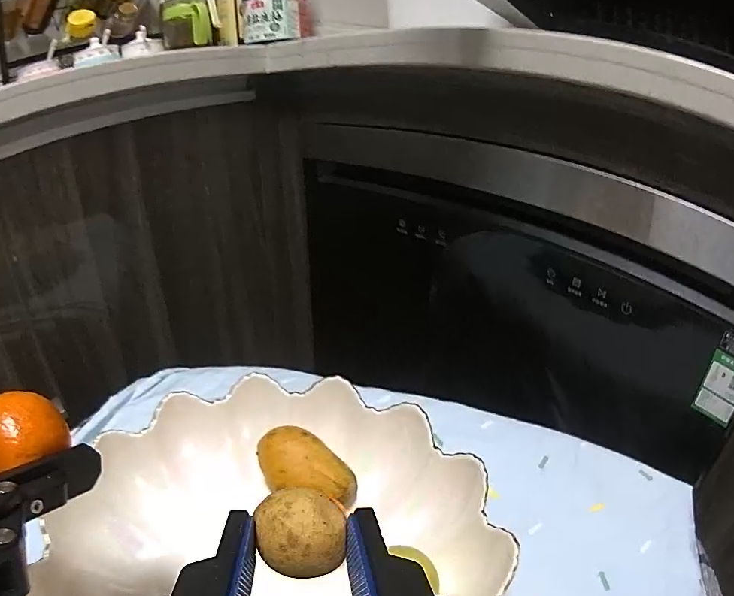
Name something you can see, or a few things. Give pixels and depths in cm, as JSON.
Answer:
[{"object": "bowl", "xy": [113, 530], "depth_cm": 24.4}, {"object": "round brown fruit", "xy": [301, 534], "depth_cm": 10.3}, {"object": "pale blue cloth", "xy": [594, 530], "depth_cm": 28.6}]

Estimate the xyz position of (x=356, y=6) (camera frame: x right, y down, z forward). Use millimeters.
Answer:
(4, -511, 689)

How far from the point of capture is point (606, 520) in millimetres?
293

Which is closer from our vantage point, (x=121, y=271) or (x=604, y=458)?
(x=604, y=458)

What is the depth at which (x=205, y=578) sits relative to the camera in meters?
0.077

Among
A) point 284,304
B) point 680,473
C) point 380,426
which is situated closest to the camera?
point 380,426

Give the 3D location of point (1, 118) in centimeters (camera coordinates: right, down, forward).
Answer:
(-34.2, -20.7, 33.2)

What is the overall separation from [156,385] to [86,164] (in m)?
0.265

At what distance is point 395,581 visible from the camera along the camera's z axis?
3.19 inches

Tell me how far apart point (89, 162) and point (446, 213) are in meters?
0.397

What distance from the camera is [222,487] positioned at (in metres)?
0.304

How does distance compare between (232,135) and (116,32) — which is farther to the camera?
(116,32)

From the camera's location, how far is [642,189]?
340 millimetres

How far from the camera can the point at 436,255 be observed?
52.8cm

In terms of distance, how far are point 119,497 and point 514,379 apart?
0.422 m

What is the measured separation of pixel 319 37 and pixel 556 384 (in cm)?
46.5

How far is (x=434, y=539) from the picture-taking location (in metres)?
0.260

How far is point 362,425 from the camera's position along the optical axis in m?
0.319
